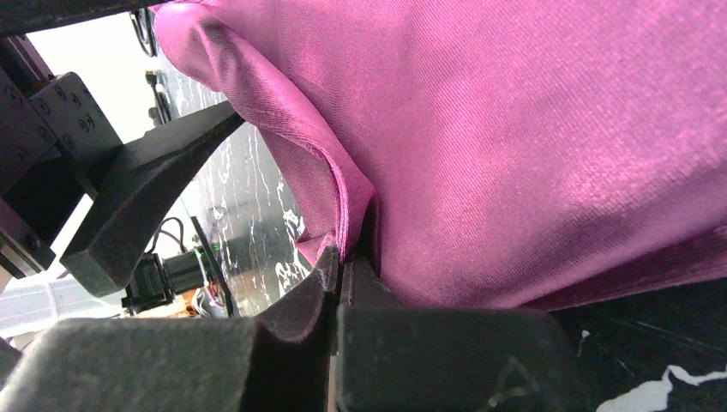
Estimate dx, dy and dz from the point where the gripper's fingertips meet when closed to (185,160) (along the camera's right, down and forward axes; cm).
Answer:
(-7.0, -3.9, 1.2)

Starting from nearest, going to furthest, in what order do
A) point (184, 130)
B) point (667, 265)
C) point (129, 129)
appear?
point (667, 265), point (184, 130), point (129, 129)

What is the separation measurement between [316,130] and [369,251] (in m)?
0.05

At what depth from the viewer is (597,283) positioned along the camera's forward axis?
73mm

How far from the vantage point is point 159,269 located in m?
0.55

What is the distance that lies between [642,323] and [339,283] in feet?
0.23

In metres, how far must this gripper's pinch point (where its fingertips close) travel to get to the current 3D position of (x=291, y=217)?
0.08

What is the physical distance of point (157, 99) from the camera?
1.940 ft

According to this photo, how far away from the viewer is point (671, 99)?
0.180 ft

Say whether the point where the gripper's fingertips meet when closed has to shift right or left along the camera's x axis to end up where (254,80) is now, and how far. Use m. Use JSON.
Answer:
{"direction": "left", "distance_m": 0.035}

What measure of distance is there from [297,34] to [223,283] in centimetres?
46.9

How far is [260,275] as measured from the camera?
333 mm

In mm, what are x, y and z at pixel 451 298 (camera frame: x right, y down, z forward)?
(25, 25, 106)

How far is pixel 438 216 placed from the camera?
10.3 centimetres

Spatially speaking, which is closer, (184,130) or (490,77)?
(490,77)

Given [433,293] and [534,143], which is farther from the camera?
[433,293]

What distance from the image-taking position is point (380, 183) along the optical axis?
0.414ft

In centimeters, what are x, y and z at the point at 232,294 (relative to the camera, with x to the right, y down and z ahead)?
(-17.8, 11.5, 50.2)

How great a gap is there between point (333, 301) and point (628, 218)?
0.06 metres

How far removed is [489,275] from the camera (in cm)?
9.1

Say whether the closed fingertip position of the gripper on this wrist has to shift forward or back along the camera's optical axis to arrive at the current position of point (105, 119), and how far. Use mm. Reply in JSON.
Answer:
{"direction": "forward", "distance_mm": 33}

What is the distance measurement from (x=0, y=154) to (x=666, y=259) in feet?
0.57

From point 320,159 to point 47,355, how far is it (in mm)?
112

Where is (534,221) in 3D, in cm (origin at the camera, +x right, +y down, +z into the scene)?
(3.5, 0.3, 7.7)

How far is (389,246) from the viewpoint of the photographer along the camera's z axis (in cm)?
12.8

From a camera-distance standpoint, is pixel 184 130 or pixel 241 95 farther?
pixel 184 130

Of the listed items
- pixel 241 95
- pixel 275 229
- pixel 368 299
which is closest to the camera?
pixel 368 299
